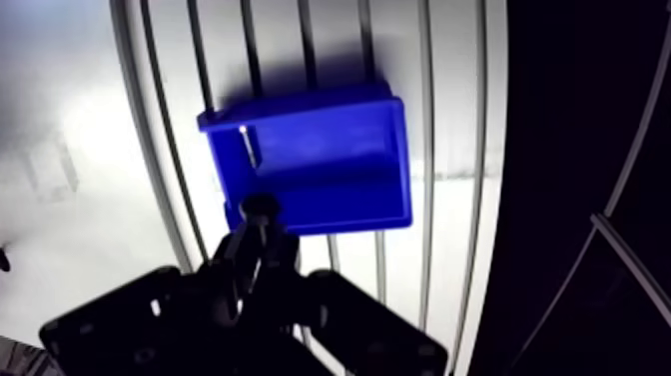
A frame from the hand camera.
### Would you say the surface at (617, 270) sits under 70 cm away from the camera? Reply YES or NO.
NO.

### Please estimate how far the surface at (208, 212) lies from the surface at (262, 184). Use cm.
~7.5 cm.

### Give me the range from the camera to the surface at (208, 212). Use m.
~0.393 m.

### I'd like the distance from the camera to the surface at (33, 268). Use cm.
~46.2 cm.

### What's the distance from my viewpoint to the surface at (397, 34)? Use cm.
~29.6 cm.

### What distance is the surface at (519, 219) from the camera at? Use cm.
~138.2 cm.

